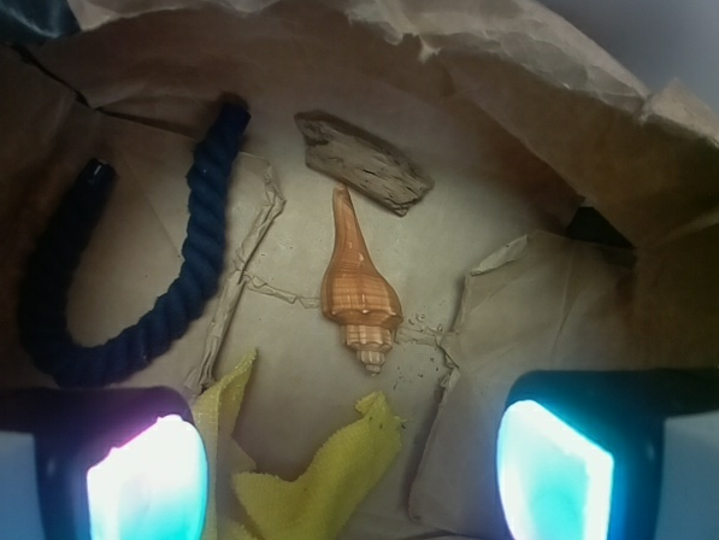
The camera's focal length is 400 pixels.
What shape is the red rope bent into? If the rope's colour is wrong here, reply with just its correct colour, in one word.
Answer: Blue
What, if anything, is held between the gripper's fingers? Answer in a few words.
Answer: Nothing, the gripper is empty.
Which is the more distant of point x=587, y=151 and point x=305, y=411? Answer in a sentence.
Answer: Point x=305, y=411 lies farther out.
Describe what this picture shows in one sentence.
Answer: A robot gripper with two brightly lit fingers is over a crumpled brown paper surface holding an orange-brown spiral shell, a piece of driftwood, a curved dark blue rope and some yellow fabric-like material.
